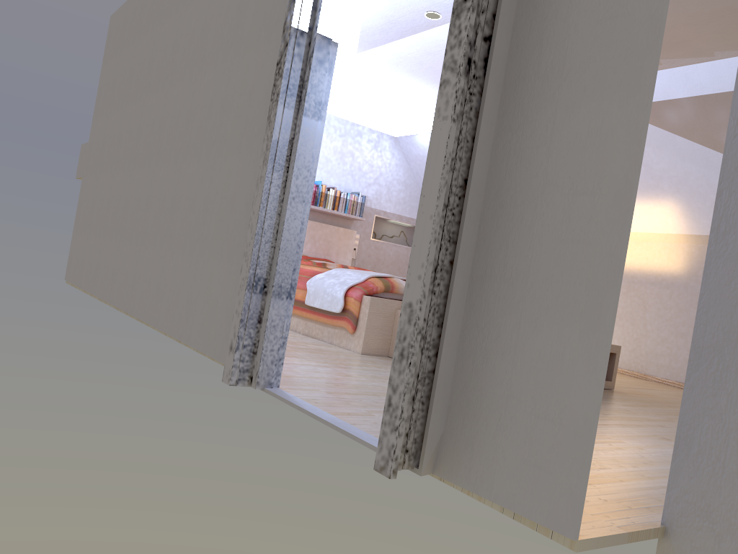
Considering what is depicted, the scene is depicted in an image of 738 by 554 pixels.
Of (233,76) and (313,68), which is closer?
(313,68)

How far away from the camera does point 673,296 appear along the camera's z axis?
5.59 meters

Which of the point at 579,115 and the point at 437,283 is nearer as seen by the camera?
the point at 579,115

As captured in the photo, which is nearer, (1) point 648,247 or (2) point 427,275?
(2) point 427,275

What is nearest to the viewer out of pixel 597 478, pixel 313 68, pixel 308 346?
pixel 597 478

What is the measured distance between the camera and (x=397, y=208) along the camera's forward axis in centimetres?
778

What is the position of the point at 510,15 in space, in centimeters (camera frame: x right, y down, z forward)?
(36, -67, 164)

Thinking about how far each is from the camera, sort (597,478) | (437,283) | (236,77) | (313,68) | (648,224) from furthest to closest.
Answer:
1. (648,224)
2. (236,77)
3. (313,68)
4. (597,478)
5. (437,283)

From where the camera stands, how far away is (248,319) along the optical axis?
2.31m

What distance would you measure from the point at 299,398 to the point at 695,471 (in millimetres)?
1271

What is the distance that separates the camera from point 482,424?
5.06 ft

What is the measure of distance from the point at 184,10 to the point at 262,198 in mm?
2272

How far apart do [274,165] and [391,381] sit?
108 centimetres

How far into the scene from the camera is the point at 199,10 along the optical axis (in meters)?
3.73

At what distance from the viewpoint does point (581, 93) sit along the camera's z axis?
4.74 feet

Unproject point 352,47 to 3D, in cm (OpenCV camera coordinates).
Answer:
(-7, -97, 269)

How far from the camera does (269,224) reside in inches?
91.6

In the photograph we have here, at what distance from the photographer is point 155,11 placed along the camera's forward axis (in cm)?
451

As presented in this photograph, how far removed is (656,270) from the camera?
18.9ft

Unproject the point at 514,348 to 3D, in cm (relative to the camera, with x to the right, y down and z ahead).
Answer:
(34, 17, 150)

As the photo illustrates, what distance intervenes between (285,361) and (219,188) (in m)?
0.89

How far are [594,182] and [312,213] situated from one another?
5.85 metres

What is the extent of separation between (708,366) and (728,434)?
0.51ft
